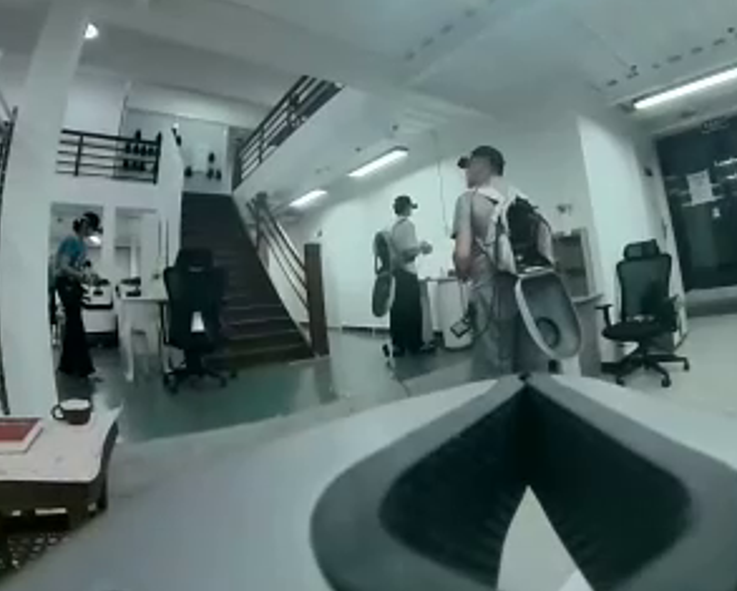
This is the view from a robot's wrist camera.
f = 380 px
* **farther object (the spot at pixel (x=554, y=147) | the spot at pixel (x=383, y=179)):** spot at pixel (x=383, y=179)
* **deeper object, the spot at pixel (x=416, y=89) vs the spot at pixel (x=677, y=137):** spot at pixel (x=677, y=137)
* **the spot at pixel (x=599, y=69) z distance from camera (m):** 2.65
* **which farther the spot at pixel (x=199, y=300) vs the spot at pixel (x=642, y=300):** spot at pixel (x=199, y=300)
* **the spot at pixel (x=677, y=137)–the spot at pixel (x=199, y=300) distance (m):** 5.75
